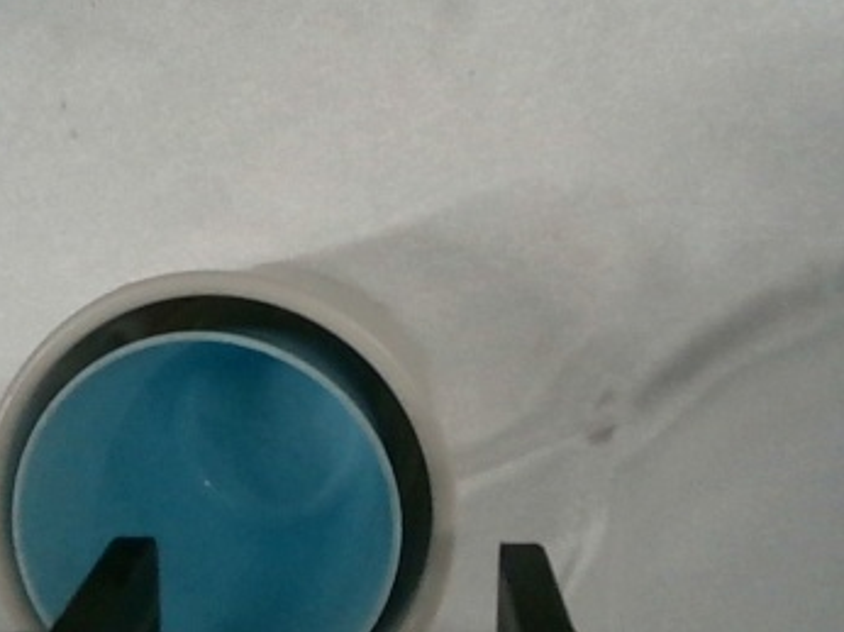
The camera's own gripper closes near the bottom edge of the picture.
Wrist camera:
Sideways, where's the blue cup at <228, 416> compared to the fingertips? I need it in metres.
About 0.034 m left.
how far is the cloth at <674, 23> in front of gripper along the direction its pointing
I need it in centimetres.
About 10.5 cm, forward only.
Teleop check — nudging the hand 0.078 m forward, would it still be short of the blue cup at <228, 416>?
yes
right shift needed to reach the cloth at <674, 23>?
yes
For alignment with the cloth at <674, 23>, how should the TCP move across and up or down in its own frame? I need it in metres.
You'd move 0.089 m right and 0.117 m up.
